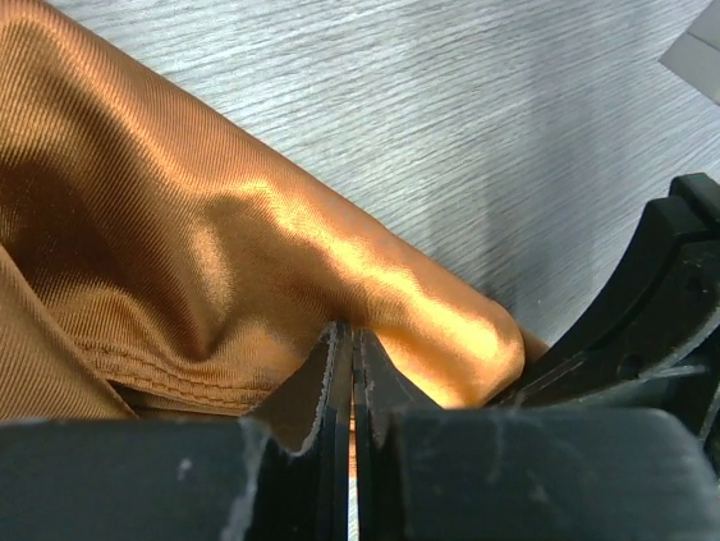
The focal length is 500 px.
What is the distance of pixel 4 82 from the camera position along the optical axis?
8.7 cm

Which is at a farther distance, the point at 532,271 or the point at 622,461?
the point at 532,271

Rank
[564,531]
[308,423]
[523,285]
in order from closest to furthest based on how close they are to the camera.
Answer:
[564,531]
[308,423]
[523,285]

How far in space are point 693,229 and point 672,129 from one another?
13.3cm

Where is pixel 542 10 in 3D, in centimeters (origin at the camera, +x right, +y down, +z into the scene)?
(6.2, -8.9, 17.0)

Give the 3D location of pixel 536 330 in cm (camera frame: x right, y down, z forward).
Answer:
(8.3, 2.8, 23.5)

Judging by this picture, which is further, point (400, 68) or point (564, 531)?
point (400, 68)

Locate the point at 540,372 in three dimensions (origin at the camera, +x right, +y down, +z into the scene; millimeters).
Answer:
(70, 40, 193)

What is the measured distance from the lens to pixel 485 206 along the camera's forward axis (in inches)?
7.28

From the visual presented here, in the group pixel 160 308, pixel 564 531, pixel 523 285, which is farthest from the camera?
pixel 523 285

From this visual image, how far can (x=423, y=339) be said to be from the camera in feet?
0.542

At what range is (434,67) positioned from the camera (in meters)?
0.150

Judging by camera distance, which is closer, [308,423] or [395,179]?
[308,423]

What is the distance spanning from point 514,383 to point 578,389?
3.0cm

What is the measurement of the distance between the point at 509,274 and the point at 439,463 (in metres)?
0.185

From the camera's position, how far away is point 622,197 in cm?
24.5

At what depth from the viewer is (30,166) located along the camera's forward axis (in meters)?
0.096

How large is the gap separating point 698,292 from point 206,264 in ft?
0.434

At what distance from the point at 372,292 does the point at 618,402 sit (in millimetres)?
96

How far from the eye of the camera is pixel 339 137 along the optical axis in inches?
5.44

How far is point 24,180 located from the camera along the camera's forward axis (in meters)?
0.097

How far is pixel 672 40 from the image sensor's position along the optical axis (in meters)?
0.226

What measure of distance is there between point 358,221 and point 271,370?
4.9 centimetres
